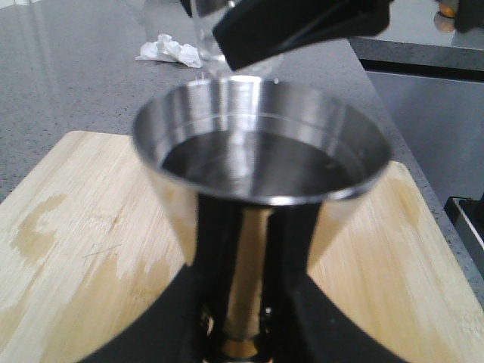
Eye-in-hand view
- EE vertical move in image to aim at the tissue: Up.
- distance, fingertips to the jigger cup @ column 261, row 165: 1.6 in.
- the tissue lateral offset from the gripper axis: Left: 3.7 in.
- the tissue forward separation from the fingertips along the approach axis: 16.3 in.
